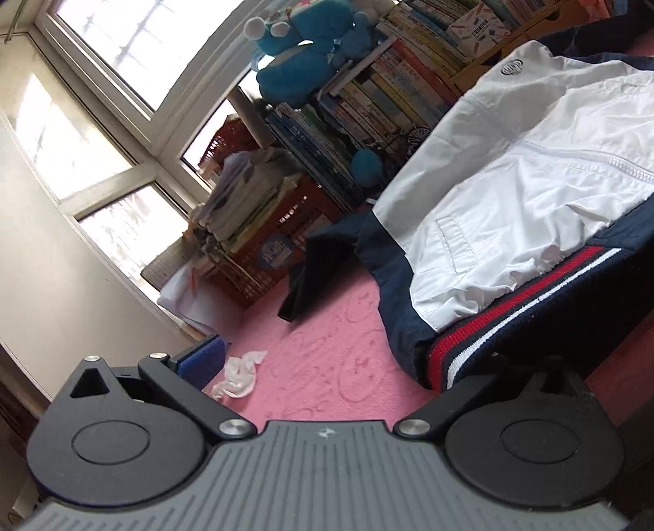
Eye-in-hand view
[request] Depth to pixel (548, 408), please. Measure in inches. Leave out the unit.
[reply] 2
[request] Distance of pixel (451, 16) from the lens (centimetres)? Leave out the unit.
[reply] 49
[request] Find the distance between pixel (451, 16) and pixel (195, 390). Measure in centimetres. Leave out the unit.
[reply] 81
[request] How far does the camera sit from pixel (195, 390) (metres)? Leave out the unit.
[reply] 0.07
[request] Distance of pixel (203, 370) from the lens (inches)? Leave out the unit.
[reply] 4
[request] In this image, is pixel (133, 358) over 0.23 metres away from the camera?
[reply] Yes
